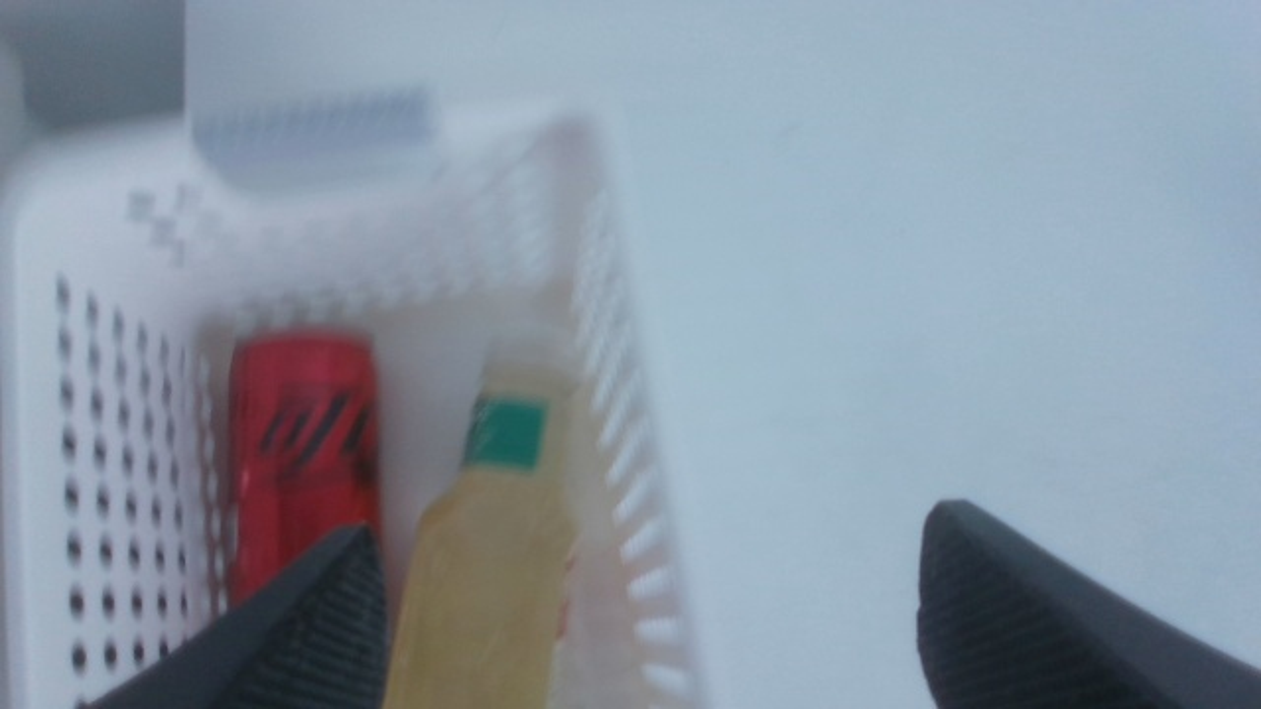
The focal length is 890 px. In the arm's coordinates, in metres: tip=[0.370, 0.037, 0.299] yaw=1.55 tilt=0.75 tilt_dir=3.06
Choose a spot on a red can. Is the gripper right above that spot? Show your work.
Red can: at (304, 373)
Spot straight below the gripper: (624, 656)
Gap right in the picture ≈ -0.117 m
Gap up in the picture ≈ 0.105 m
Picture right, in the arm's axes = (cos(yaw), sin(yaw)) = (cos(1.55), sin(1.55)) = (0.021, 1.000)
Picture up, in the arm's axes = (-sin(yaw), cos(yaw)) = (-1.000, 0.021)
Move = gap right × picture right + gap up × picture up = -0.117 × (0.021, 1.000) + 0.105 × (-1.000, 0.021) = (-0.107, -0.115) m
Target = tip + move = (0.370, 0.037) + (-0.107, -0.115) = (0.263, -0.078) m
Distance to move = √((-0.107)² + (-0.115)²) = 0.157 m
Lined up (within 0.02 m)? 0.157 ≥ 0.02, so no
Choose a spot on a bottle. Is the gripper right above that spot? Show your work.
Bottle: at (475, 548)
Spot straight below the gripper: (624, 656)
Gap right in the picture ≈ -0.053 m
Gap up in the picture ≈ 0.036 m
Picture right, in the arm's axes = (cos(yaw), sin(yaw)) = (cos(1.55), sin(1.55)) = (0.021, 1.000)
Picture up, in the arm's axes = (-sin(yaw), cos(yaw)) = (-1.000, 0.021)
Move = gap right × picture right + gap up × picture up = -0.053 × (0.021, 1.000) + 0.036 × (-1.000, 0.021) = (-0.037, -0.052) m
Target = tip + move = (0.370, 0.037) + (-0.037, -0.052) = (0.333, -0.015) m
Distance to move = √((-0.037)² + (-0.052)²) = 0.064 m
Lined up (within 0.02 m)? 0.064 ≥ 0.02, so no
